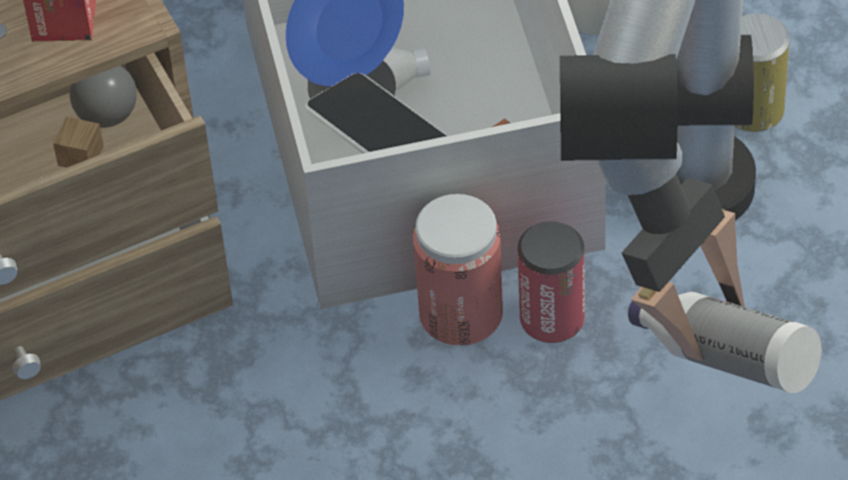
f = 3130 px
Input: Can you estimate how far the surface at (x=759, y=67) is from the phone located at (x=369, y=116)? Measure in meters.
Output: Looks like 0.40 meters.
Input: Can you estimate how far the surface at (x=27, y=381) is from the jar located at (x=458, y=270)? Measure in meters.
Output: Looks like 0.45 meters.
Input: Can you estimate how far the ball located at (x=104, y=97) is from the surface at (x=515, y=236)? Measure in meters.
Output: Looks like 0.44 meters.
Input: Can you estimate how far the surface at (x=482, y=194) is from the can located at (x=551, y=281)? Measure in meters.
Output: Looks like 0.12 meters.
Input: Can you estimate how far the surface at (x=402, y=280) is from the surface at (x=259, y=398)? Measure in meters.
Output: Looks like 0.19 meters.
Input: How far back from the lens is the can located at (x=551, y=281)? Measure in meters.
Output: 3.07 meters, roughly.
